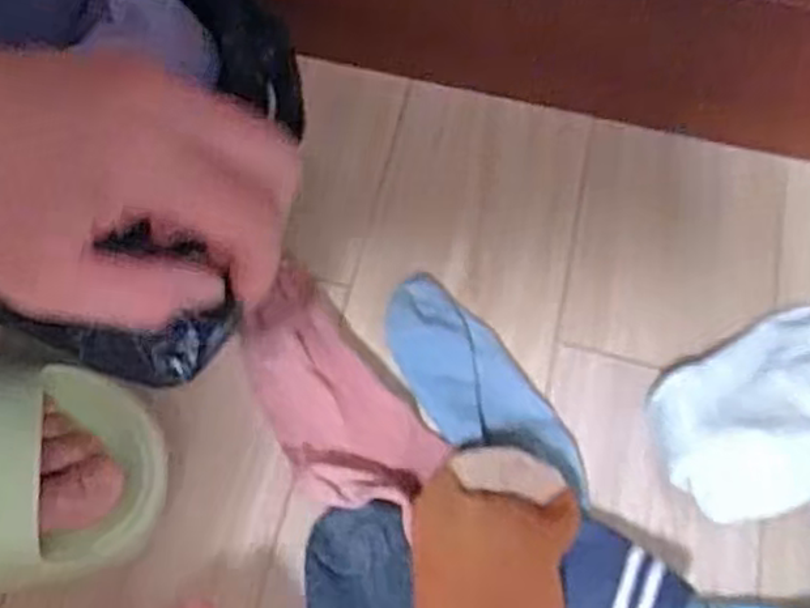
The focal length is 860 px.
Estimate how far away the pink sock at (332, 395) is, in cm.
46.4
